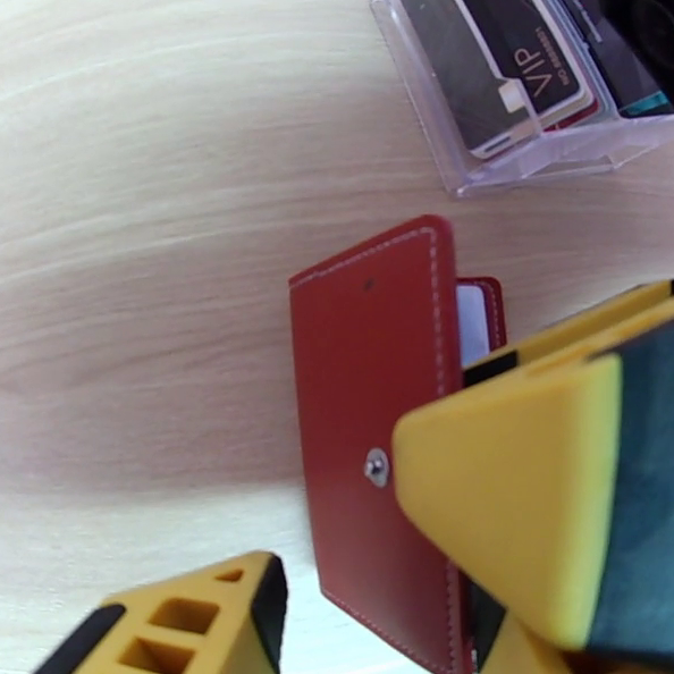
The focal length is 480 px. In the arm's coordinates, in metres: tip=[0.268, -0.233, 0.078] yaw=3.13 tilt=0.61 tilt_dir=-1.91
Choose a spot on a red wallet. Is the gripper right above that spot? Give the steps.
Red wallet: pixel (369, 370)
Where the gripper would land: (359, 536)
Offset right in the image ≈ 0.001 m
Offset up in the image ≈ 0.043 m
Image right, in the arm's axes = (cos(yaw), sin(yaw)) = (cos(3.13), sin(3.13)) = (-1.000, 0.012)
Image up, in the arm's axes = (-sin(yaw), cos(yaw)) = (-0.012, -1.000)
Move = offset right × image right + offset up × image up = 0.001 × (-1.000, 0.012) + 0.043 × (-0.012, -1.000) = (-0.002, -0.043) m
New position = tip + move = (0.268, -0.233) + (-0.002, -0.043) = (0.266, -0.276) m
Distance to move = √((-0.002)² + (-0.043)²) = 0.043 m
Lined up (within 0.02 m)? 0.043 ≥ 0.02, so no
